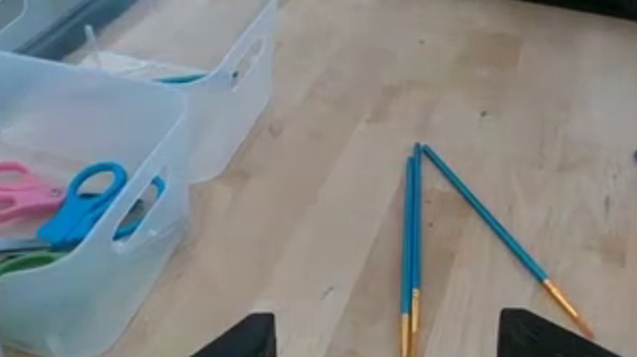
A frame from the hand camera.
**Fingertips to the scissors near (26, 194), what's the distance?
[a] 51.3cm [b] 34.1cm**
b

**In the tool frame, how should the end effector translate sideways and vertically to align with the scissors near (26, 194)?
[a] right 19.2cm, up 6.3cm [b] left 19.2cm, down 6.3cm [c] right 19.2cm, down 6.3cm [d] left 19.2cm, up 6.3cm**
b

